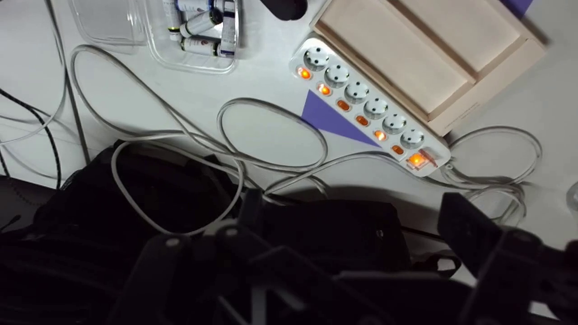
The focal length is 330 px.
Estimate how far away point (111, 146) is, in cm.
73.5
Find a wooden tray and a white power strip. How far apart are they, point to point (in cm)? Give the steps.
Wooden tray: at (442, 51), depth ≈ 49.8 cm
White power strip: at (330, 76), depth ≈ 54.2 cm
Offset in the image plane ≈ 16.5 cm
Depth offset = 54.2 − 49.8 = 4.4 cm
Distance = √(offset in the image plane² + depth offset²) = √(16.5² + 4.4²) = 17.1 cm
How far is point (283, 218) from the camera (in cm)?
67.6
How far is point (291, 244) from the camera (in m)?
0.620
